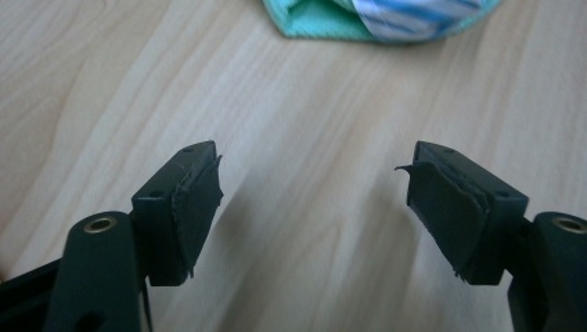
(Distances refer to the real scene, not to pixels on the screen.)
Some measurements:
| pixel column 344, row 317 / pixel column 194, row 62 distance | 120mm |
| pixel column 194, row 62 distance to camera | 136mm |
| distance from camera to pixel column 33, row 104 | 129mm |
